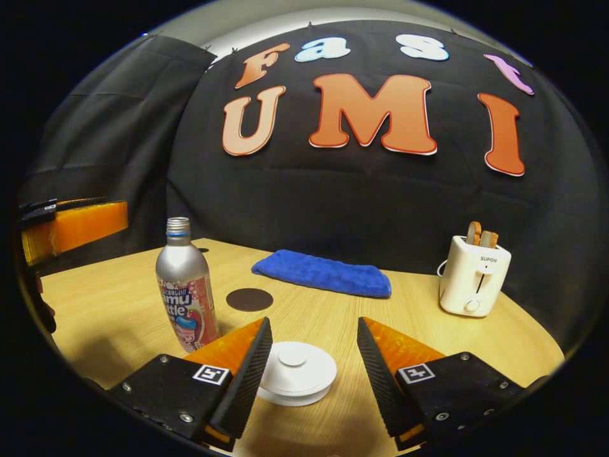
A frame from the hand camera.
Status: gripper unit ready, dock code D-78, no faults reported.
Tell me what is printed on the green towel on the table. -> The towel is blue, with no visible print.
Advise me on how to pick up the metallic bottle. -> Grip it gently around the body and keep it upright, since it appears to have no cap on.
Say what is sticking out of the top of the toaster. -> Slices of bread are sticking out of the toaster's top.
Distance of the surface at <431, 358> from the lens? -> About 6.9 centimetres.
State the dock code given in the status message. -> D-78
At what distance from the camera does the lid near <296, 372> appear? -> Approximately 13.9 centimetres.
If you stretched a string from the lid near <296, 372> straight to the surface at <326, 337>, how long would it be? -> The distance is about 15.0 centimetres.
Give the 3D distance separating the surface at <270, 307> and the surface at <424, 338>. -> Roughly 29.4 centimetres in a straight line.
